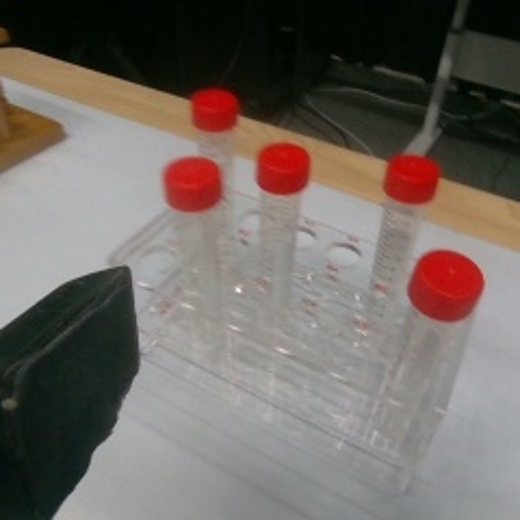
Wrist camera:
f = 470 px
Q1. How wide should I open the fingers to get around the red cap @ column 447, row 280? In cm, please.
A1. 1.9 centimeters.

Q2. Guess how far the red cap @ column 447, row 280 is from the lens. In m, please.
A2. 0.136 meters.

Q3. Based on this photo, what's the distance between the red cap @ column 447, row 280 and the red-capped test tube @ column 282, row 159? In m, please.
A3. 0.077 meters.

